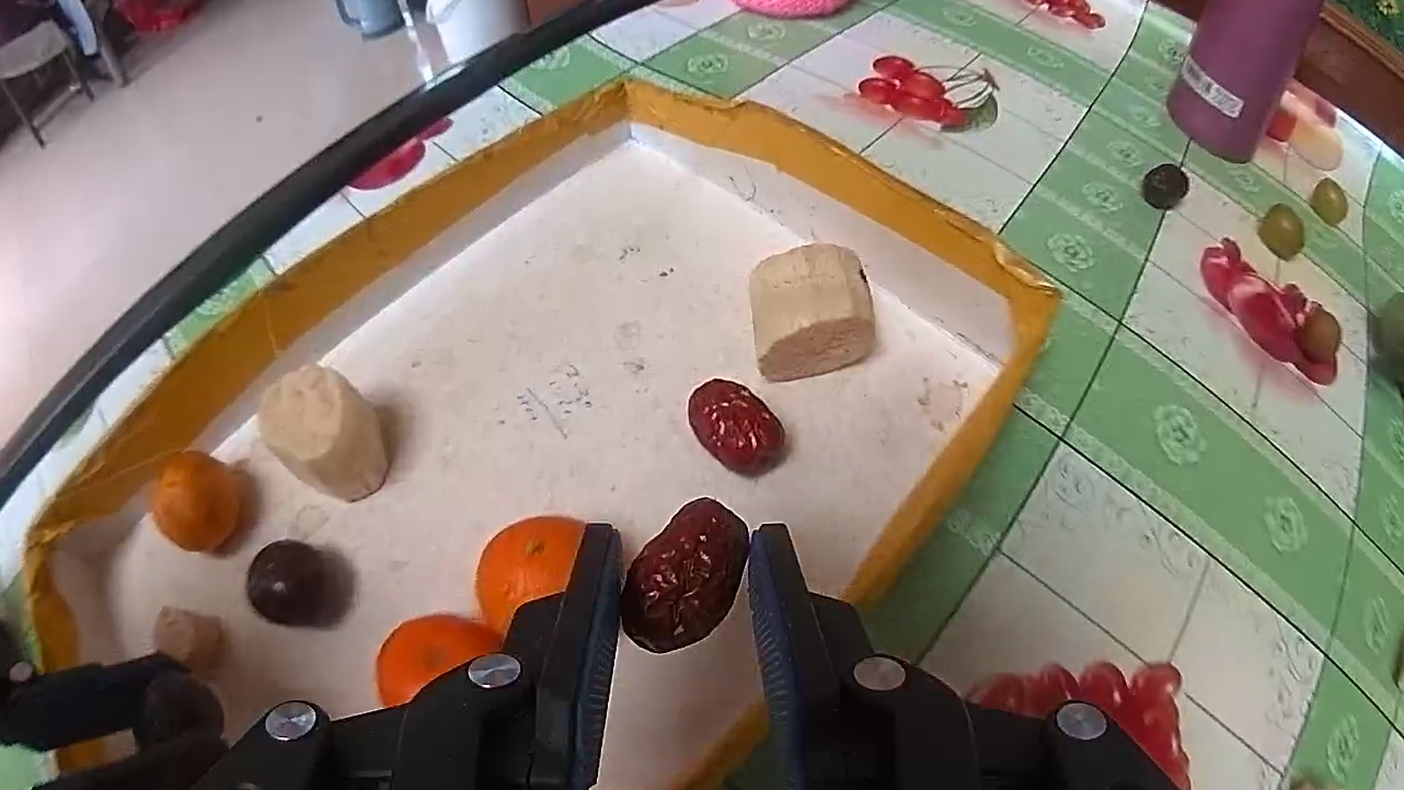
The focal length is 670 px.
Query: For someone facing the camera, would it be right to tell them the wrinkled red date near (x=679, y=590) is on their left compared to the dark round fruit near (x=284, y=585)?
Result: yes
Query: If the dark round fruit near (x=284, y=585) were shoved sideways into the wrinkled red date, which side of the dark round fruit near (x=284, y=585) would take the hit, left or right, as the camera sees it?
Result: right
